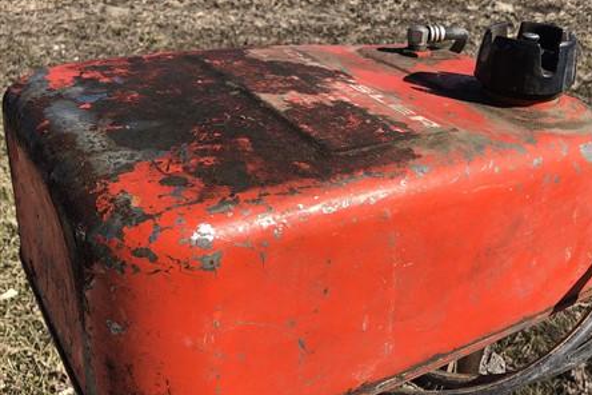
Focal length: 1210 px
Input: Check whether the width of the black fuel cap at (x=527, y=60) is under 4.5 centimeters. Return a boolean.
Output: False
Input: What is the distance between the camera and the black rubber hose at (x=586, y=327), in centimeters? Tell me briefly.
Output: Roughly 102.4 centimeters.
